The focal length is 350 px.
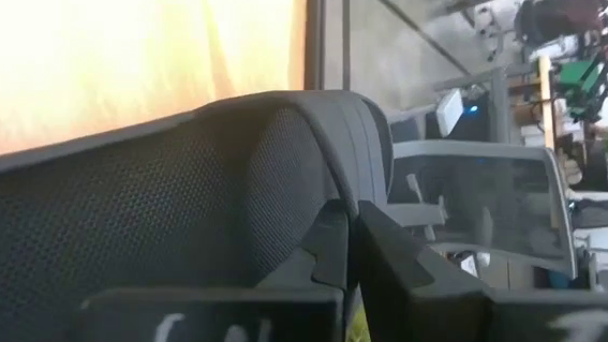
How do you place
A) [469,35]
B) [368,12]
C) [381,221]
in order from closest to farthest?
[381,221] < [368,12] < [469,35]

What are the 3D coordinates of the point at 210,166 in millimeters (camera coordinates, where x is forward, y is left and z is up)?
(128, 34, 2)

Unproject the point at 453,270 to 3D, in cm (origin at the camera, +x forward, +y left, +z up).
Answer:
(6.5, -2.8, -1.9)

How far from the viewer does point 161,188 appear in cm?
12.0

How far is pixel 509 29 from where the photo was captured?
3.792 meters

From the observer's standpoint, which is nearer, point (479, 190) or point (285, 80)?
point (285, 80)

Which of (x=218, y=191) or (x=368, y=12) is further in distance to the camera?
(x=368, y=12)

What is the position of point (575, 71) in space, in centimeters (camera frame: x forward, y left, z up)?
(265.6, -212.1, 77.9)

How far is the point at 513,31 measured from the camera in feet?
12.462

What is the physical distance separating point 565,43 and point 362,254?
4592 mm

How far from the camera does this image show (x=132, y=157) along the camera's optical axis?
116 mm

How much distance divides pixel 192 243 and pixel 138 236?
0.70 inches

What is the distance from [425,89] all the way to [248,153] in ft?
9.693

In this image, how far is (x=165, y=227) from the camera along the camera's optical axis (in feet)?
0.393

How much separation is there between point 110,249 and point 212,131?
0.051 metres

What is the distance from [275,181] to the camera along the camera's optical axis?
5.50 inches

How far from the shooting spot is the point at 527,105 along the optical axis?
281.9cm

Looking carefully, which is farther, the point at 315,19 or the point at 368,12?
the point at 368,12

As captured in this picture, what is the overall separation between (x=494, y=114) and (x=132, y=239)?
2.902 metres

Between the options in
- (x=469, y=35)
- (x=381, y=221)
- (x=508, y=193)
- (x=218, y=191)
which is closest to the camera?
(x=381, y=221)

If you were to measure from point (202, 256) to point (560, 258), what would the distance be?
3.930 feet

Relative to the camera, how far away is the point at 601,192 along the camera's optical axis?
2683mm

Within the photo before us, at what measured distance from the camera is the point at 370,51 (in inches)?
87.60
